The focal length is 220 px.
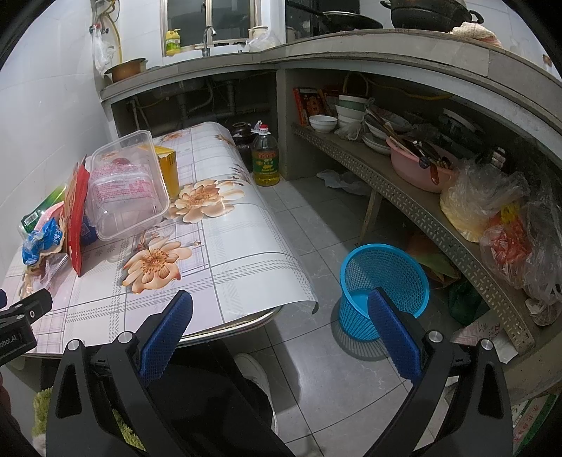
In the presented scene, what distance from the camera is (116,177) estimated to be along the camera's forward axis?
212 millimetres

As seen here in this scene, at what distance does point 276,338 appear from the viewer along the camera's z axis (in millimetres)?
596

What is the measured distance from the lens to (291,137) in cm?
107.7

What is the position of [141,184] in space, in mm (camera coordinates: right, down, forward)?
(-175, -61, 232)

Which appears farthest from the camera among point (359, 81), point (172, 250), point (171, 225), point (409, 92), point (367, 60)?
point (359, 81)

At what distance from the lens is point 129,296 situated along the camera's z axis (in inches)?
6.88

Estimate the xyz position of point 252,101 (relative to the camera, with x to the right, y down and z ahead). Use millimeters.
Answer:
(-190, -938, 1344)

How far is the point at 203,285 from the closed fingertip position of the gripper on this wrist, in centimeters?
9.1

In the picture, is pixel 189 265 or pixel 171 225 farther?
pixel 171 225

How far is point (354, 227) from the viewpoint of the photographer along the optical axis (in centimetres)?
93.8

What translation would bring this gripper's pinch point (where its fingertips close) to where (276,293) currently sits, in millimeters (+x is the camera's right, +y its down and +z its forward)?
(-3, 15, 51)

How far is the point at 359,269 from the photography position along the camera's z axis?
60.6 cm

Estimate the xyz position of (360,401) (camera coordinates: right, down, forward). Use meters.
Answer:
(0.225, 0.465, 0.427)

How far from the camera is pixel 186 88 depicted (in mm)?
973

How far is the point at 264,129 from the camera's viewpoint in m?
1.042

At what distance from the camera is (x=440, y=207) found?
0.443 m

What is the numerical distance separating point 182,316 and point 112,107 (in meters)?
1.352

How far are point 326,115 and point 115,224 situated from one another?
3.528ft

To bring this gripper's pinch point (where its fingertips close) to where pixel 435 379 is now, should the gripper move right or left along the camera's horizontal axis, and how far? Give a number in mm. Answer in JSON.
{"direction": "right", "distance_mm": 46}

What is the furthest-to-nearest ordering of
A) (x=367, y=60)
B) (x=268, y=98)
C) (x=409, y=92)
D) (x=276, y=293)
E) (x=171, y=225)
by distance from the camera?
(x=268, y=98) → (x=409, y=92) → (x=367, y=60) → (x=171, y=225) → (x=276, y=293)

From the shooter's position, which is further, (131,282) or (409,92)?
(409,92)

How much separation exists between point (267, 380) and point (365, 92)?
140.3 cm

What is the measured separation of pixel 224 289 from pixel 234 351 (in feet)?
1.627

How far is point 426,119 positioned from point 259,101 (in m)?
1.159

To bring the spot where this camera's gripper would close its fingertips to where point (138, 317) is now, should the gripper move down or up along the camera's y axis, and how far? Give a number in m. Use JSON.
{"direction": "down", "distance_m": 0.042}

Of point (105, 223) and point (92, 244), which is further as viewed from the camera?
point (92, 244)

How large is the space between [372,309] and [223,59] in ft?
4.155
